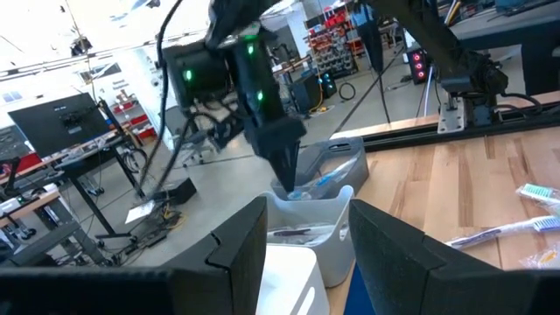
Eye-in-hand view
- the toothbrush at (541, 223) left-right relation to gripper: right
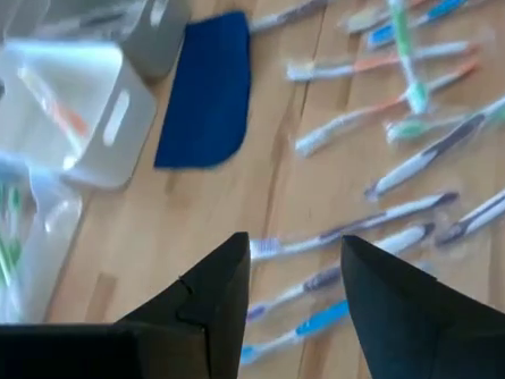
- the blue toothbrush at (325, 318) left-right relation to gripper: right
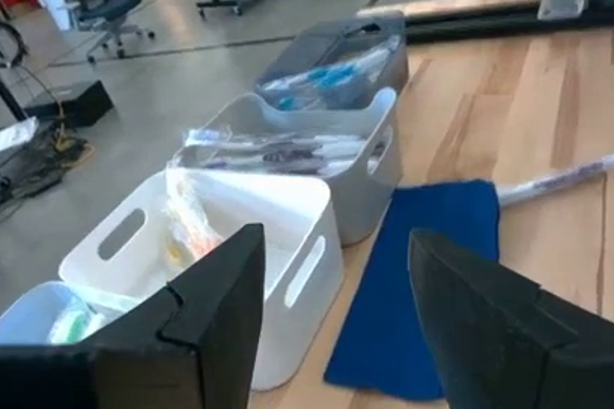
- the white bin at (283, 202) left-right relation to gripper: left
